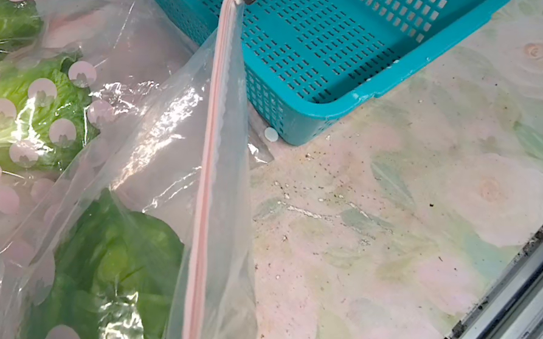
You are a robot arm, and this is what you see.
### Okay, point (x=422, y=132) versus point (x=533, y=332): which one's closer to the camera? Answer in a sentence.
Between point (x=422, y=132) and point (x=533, y=332), the lens is nearest to point (x=533, y=332).

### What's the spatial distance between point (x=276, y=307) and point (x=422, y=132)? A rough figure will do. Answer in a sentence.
The distance of point (x=276, y=307) from point (x=422, y=132) is about 9 inches.

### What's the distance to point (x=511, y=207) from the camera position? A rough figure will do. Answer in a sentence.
The scene depth at point (x=511, y=207) is 18 inches.

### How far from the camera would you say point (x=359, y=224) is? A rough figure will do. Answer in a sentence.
The distance between the lens and point (x=359, y=224) is 16 inches.

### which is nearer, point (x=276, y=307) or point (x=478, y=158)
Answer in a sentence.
Depth-wise, of point (x=276, y=307) and point (x=478, y=158), the nearer is point (x=276, y=307).

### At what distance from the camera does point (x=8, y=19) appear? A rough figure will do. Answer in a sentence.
The estimated depth of point (x=8, y=19) from the camera is 15 inches.

